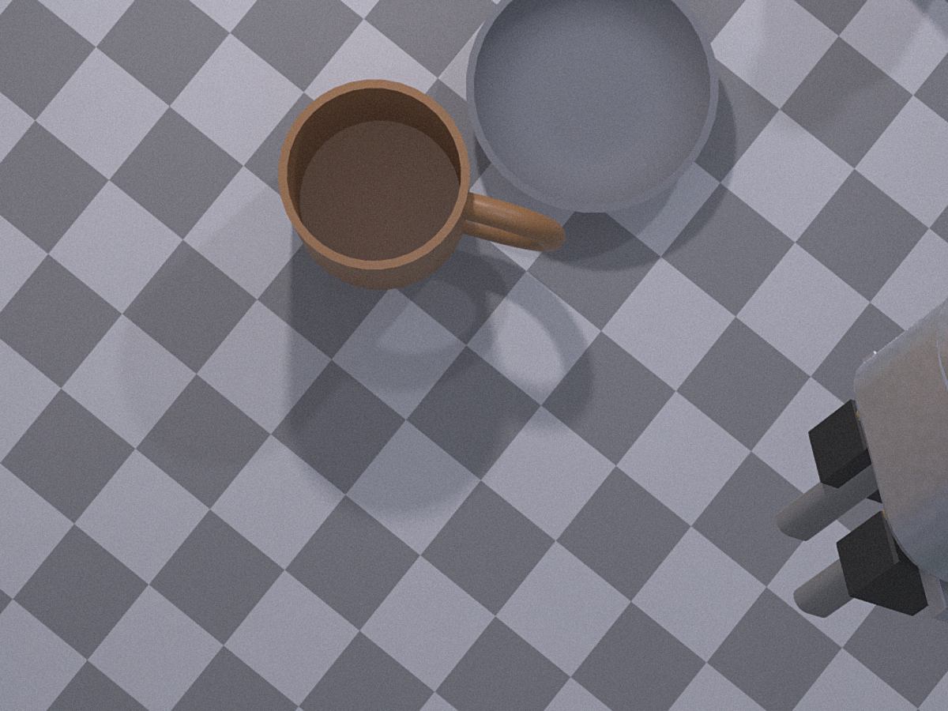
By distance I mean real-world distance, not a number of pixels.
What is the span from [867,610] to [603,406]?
0.123 metres

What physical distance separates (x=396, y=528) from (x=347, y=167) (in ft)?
0.444

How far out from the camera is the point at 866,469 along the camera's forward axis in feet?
2.469

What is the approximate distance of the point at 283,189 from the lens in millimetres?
890

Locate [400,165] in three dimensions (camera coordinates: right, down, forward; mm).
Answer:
(-27, -71, 963)

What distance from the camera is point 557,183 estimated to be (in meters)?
0.955

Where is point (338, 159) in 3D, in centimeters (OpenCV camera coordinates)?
(-5.0, -7.3, 96.3)

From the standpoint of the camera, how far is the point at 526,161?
957 mm

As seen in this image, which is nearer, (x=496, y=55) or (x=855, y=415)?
(x=855, y=415)

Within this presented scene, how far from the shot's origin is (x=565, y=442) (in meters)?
0.960

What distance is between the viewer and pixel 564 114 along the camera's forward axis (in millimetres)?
964

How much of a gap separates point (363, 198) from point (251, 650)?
172 millimetres

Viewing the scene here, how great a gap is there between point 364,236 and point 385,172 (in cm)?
2.5

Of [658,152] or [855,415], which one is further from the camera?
[658,152]

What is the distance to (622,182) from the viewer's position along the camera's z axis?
95.6 centimetres

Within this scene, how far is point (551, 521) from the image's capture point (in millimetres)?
958
